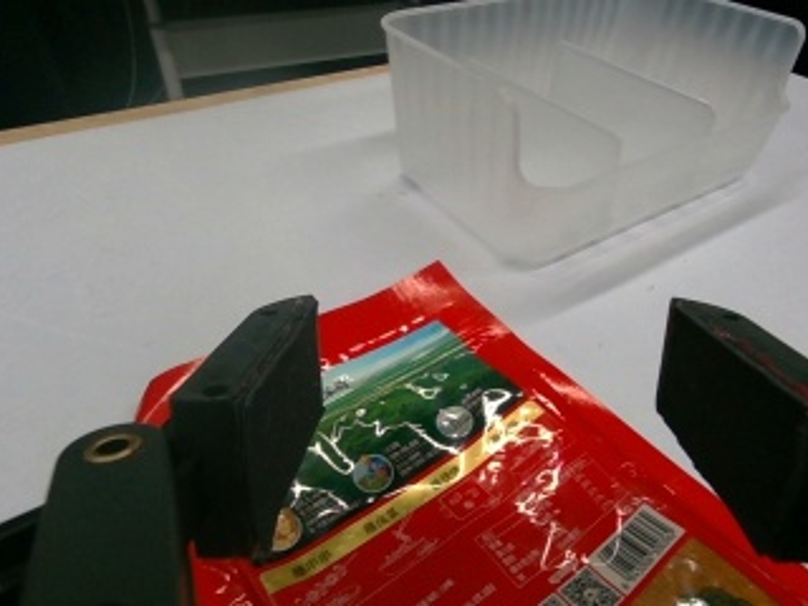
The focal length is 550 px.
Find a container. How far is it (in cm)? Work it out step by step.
Pixel: (645, 109)
Edges: (397, 132), (768, 132)
Size in the image = 768 - 397 = 371 px
Actual size ≈ 22.8 cm
Depth = focal length × actual size / size in the image = 550 × 22.8 / 371 = 33.8 cm
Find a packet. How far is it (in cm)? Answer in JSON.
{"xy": [481, 496], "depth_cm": 18.8}
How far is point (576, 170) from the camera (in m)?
0.293
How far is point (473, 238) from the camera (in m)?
0.305
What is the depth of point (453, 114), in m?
0.267
